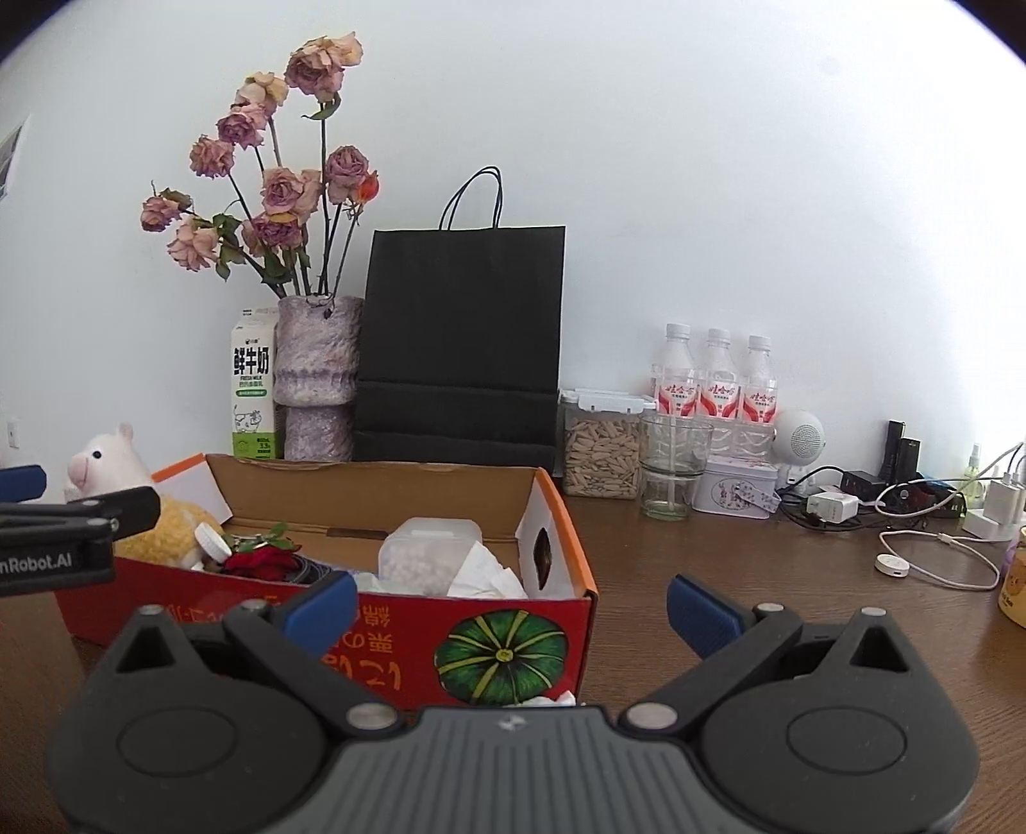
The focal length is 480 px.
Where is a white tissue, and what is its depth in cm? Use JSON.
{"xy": [482, 577], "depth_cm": 27.0}
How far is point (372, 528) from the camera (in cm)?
41.8
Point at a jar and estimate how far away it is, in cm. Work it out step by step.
Location: (600, 421)
Endpoints: (601, 497), (609, 391)
Apparent size = sqrt((609 - 601)^2 + (497 - 391)^2) = 106 px
Physical size: about 13.0 cm
Distance from the camera = focal length * physical size / apparent size = 480 * 13.0 / 106 = 58.9 cm
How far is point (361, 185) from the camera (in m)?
0.43
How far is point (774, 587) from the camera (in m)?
0.35
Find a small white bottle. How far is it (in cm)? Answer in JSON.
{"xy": [678, 383], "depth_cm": 59.9}
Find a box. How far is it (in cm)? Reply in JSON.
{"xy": [340, 510], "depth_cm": 41.4}
